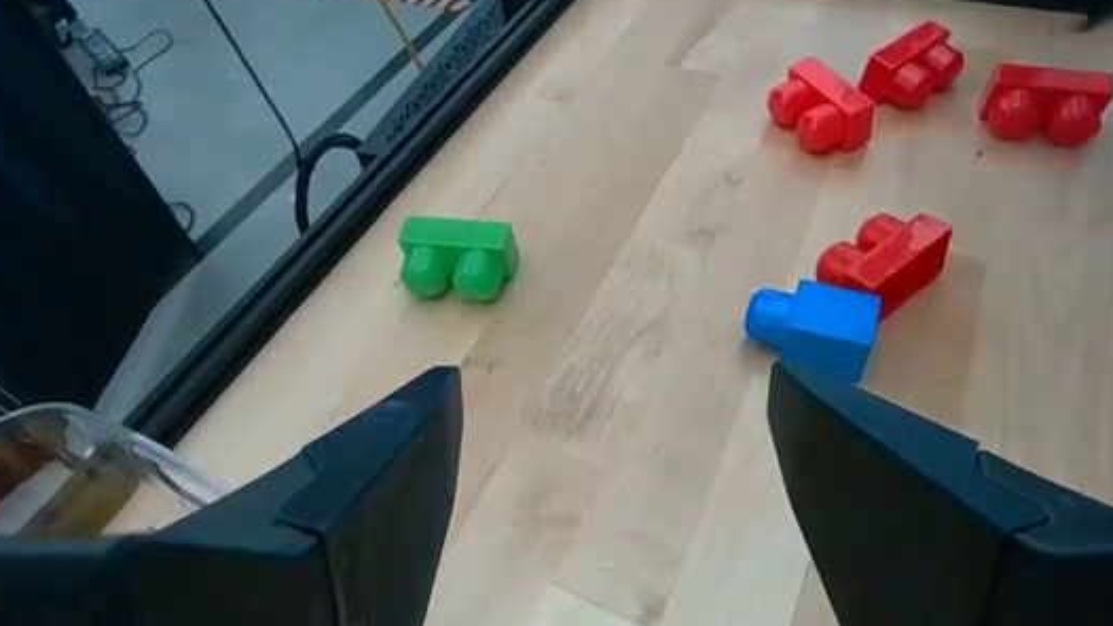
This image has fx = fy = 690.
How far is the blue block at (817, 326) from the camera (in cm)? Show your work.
True size ≈ 5.8 cm
Edges: (749, 309), (874, 341)
Size in the image = sqrt((874 - 749)^2 + (341 - 309)^2) = 129 px
Depth = focal length * true size / size in the image = 690 * 5.8 / 129 = 31.0 cm
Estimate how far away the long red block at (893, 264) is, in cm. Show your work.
True size ≈ 4.5 cm
Edges: (861, 224), (915, 291)
Size in the image = sqrt((915 - 861)^2 + (291 - 224)^2) = 86 px
Depth = focal length * true size / size in the image = 690 * 4.5 / 86 = 36.1 cm
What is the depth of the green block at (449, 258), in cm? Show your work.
True size ≈ 6.3 cm
Edges: (406, 255), (517, 264)
Size in the image = sqrt((517 - 406)^2 + (264 - 255)^2) = 111 px
Depth = focal length * true size / size in the image = 690 * 6.3 / 111 = 39.2 cm
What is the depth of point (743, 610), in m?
0.274
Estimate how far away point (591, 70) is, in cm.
53.6
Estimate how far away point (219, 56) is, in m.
2.478
